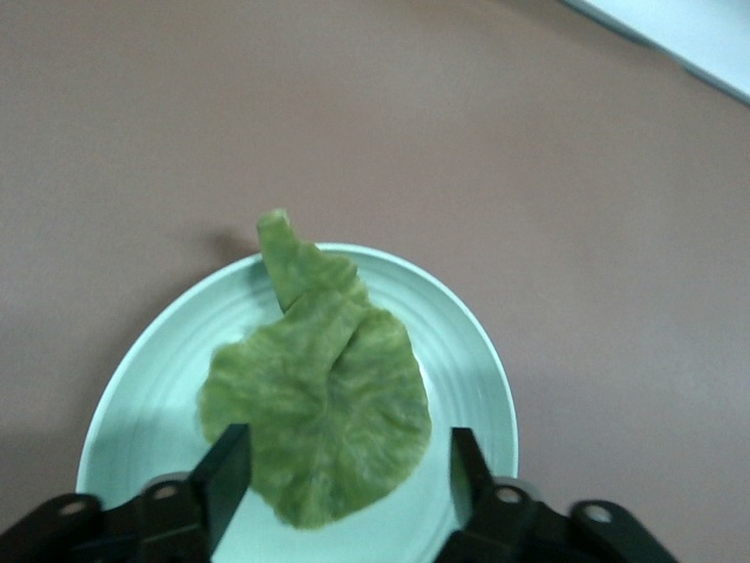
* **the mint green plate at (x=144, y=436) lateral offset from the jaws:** Left: 8.4 centimeters
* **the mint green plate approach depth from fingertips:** 1.8 centimeters
